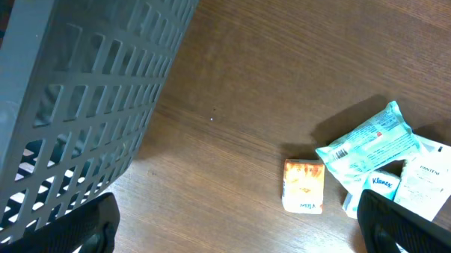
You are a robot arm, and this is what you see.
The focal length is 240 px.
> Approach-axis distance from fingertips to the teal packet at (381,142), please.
8 in.
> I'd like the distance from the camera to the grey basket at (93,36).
6 in.
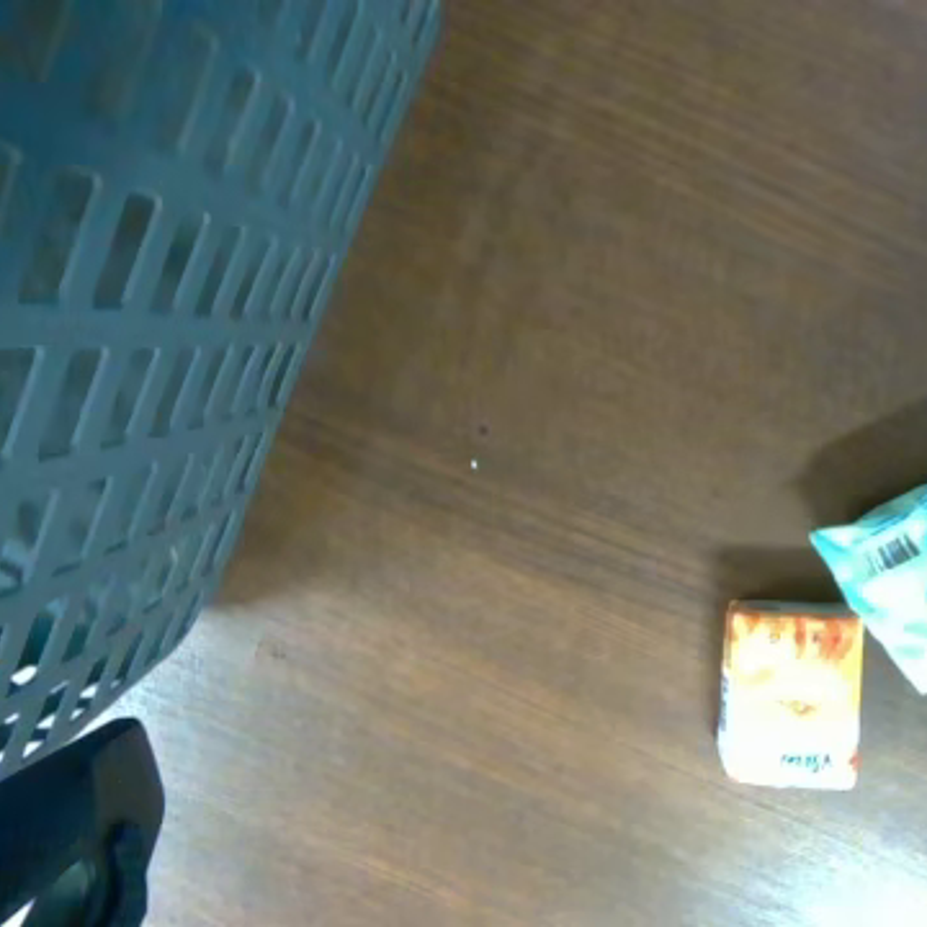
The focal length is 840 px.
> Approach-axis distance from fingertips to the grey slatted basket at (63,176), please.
4 in.
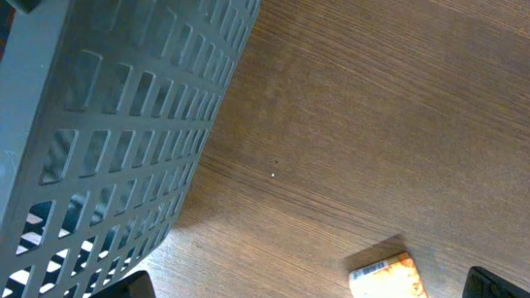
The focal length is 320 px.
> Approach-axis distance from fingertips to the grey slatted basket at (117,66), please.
3 in.
